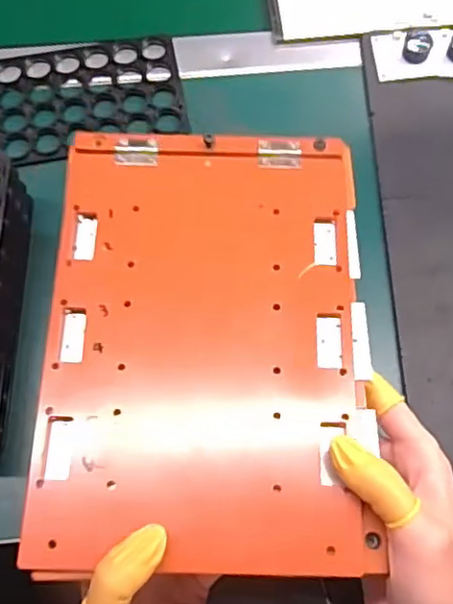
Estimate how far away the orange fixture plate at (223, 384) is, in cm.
32.6
